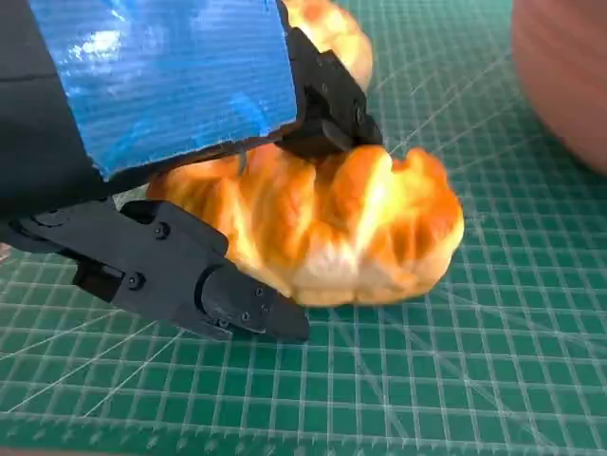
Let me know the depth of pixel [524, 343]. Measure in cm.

13.4 centimetres.

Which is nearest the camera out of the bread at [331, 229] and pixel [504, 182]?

The bread at [331, 229].

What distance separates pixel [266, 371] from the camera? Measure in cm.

13.0 centimetres.

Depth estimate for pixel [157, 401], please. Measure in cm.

12.5 centimetres.

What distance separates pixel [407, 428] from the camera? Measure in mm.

119 millimetres.

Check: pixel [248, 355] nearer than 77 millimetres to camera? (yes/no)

No.

